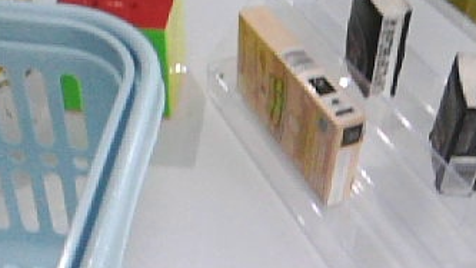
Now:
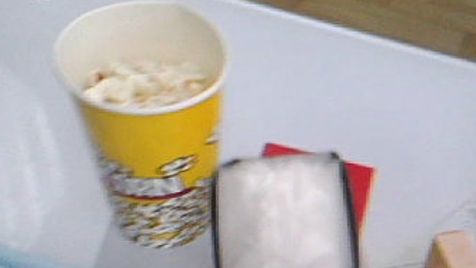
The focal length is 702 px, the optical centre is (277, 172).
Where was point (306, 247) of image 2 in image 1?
out of view
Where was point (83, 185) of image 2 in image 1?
out of view
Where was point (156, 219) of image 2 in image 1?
out of view
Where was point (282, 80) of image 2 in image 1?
out of view
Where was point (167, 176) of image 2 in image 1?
out of view
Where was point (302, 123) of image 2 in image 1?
out of view
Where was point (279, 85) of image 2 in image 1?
out of view
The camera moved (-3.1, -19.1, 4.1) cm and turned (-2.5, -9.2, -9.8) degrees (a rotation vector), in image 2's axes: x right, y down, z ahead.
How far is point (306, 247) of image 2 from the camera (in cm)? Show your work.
Same point in image 1: out of view, so can't triangulate
Depth ~ 10.0 cm
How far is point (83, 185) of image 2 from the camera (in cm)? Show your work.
Same point in image 1: out of view, so can't triangulate
Depth ~ 62.5 cm
